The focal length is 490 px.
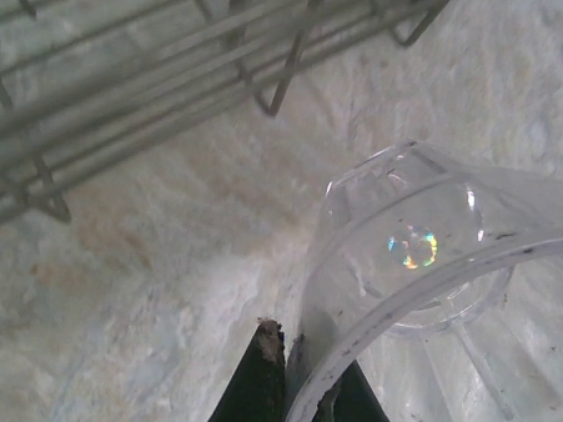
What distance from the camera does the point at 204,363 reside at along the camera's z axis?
0.25 m

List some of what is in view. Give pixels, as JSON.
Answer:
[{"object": "clear cup", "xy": [479, 289]}]

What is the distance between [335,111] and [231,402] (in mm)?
243

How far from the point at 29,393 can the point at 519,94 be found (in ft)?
1.08

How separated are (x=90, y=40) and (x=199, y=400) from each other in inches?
8.07

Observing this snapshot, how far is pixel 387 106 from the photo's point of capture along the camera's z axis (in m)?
0.30

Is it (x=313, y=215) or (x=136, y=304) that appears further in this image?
(x=313, y=215)

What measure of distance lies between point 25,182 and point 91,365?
0.10m

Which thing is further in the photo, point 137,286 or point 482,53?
point 482,53

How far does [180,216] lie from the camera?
0.27 meters

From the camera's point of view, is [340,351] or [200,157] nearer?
[340,351]

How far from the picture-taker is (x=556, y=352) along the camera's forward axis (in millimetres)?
137

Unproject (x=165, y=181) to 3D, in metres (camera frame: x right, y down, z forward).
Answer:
(-0.063, -0.016, 0.268)

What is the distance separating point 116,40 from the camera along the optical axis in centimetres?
27.8

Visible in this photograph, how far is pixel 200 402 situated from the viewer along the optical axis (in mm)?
250

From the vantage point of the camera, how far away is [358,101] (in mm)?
294

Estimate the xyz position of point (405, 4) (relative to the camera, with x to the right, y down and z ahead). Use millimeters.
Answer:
(81, -135, 309)

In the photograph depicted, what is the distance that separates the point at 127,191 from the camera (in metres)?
0.26
